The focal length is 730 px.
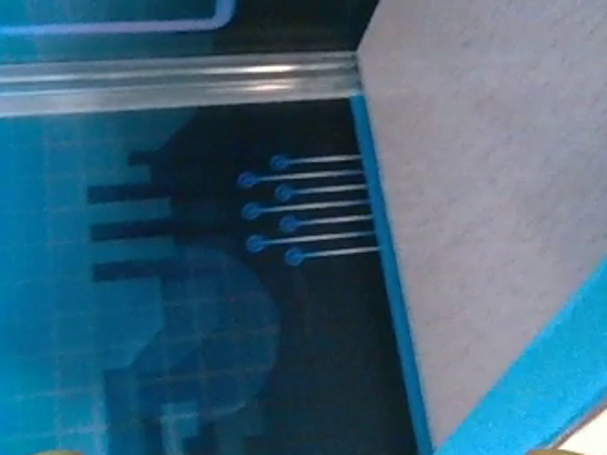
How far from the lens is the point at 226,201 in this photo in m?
0.79

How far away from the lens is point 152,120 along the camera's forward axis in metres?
0.80

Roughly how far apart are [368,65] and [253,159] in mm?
162

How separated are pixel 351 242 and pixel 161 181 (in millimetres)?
217

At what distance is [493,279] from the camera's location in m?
0.52

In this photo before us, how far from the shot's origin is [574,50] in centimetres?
40.3

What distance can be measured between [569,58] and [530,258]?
0.13 m

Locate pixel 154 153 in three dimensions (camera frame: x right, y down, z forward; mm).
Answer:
(-164, -81, 789)

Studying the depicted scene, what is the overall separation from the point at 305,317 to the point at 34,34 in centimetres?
40.0

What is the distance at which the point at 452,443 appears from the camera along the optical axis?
0.620ft

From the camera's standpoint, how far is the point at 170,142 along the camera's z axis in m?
0.80

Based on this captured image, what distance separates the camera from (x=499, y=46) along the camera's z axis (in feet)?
1.60

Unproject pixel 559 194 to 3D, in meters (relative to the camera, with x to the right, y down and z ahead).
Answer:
(0.152, -0.020, 0.429)

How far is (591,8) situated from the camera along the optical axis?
385 millimetres

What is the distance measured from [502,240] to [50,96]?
51.6 centimetres

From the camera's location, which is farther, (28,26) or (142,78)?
(142,78)

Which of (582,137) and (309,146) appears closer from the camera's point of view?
(582,137)

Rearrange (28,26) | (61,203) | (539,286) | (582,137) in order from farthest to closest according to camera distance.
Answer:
(61,203)
(28,26)
(539,286)
(582,137)

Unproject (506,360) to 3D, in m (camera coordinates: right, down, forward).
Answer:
(0.143, 0.093, 0.511)

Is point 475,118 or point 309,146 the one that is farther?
point 309,146

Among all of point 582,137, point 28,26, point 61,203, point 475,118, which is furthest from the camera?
point 61,203

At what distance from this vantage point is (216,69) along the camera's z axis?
807mm

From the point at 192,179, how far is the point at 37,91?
192 millimetres
